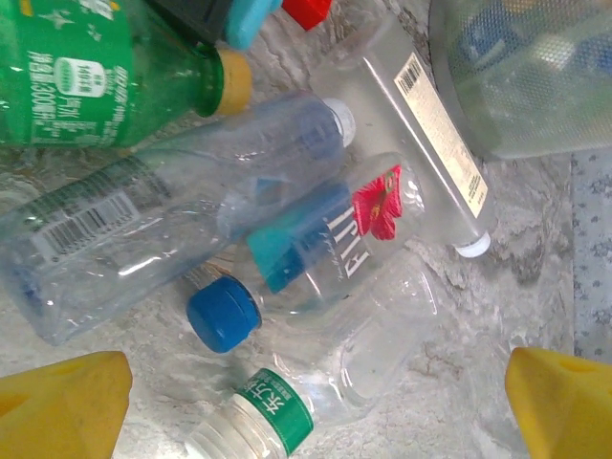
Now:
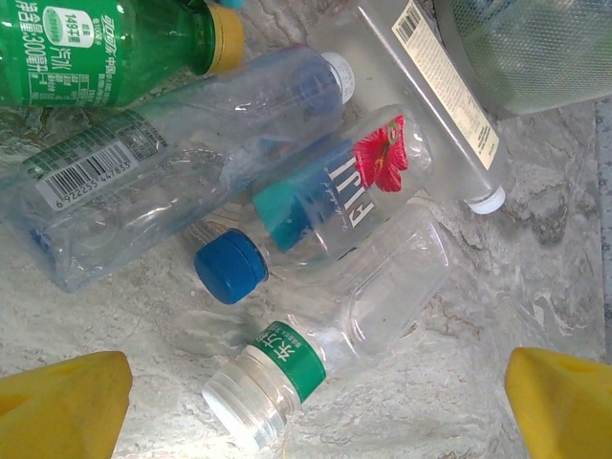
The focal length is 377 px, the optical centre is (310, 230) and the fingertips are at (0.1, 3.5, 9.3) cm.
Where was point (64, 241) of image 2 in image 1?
[56, 295]
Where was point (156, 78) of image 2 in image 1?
[162, 121]
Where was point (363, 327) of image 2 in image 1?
[353, 378]
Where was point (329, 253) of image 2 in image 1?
[323, 302]
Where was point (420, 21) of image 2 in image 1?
[420, 73]
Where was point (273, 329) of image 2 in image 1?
[262, 378]
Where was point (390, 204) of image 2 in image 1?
[384, 251]
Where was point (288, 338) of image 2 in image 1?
[277, 390]
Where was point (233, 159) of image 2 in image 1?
[235, 209]
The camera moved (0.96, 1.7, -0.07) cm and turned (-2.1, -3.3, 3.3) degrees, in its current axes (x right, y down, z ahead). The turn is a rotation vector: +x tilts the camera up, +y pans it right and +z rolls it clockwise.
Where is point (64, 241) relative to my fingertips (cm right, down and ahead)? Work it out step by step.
Match in image 1: (56, 295)
Lens distortion: small
With the camera's turn undone = (56, 295) rotated by (2.1, 3.3, -3.3) degrees = (91, 292)
Parallax in y = 292 - 241 = 51 px
Pixels from centre = 292 - 230 = 62 px
Depth = (focal length * move down - pixels from centre * move ahead) / parallax = (377 * 1.7 - 62 * (-0.07)) / 51 = (640.9 - (-4.34)) / 51 = 645.24 / 51 = 12.7 cm
Right of the camera = (x - centre x) * depth / focal length = (64 - 310) * 12.7 / 377 = -8.3 cm
Down from the camera = (y - centre y) * depth / focal length = (241 - 230) * 12.7 / 377 = 0.4 cm
Offset = (right, down, depth) - fingertips = (-8.3, 0.4, 12.7) - (0.1, 3.5, 9.3) = (-8.4, -3.1, 3.4) cm
Between the fingers? no
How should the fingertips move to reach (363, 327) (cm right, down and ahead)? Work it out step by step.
Match in image 1: (353, 378)
Lens distortion: small
With the camera's turn undone = (353, 378) rotated by (2.1, 3.3, -3.3) degrees = (382, 360)
Parallax in y = 360 - 327 = 33 px
Pixels from centre = 360 - 230 = 130 px
Depth = (focal length * move down - pixels from centre * move ahead) / parallax = (377 * 1.7 - 130 * (-0.07)) / 33 = (640.9 - (-9.1)) / 33 = 650 / 33 = 19.7 cm
Right of the camera = (x - centre x) * depth / focal length = (363 - 310) * 19.7 / 377 = 2.8 cm
Down from the camera = (y - centre y) * depth / focal length = (327 - 230) * 19.7 / 377 = 5.1 cm
Offset = (right, down, depth) - fingertips = (2.8, 5.1, 19.7) - (0.1, 3.5, 9.3) = (2.7, 1.6, 10.4) cm
Between the fingers? no
